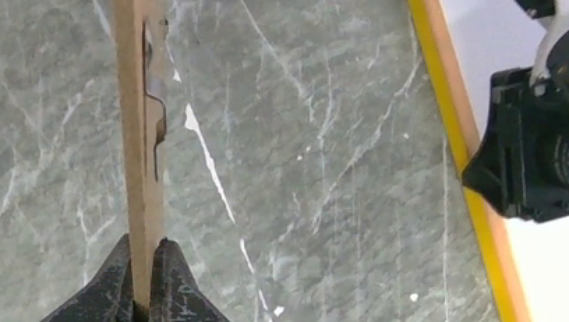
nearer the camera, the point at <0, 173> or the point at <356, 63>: the point at <0, 173>
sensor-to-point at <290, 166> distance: 0.491 m
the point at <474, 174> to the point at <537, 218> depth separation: 0.070 m
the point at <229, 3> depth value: 0.494 m
